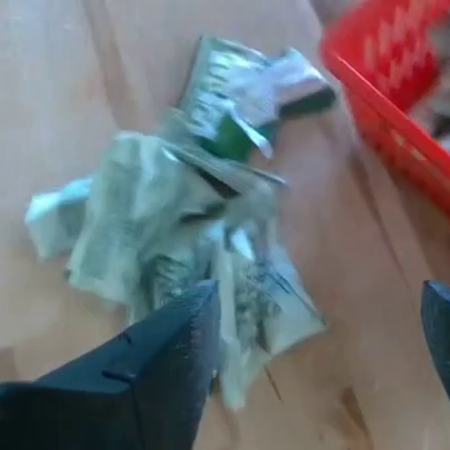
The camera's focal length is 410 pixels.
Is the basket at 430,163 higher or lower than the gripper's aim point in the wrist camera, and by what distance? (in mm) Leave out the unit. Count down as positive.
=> -32
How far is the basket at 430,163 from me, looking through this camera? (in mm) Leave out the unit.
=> 117
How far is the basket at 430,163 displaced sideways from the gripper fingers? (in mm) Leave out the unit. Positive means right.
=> 31
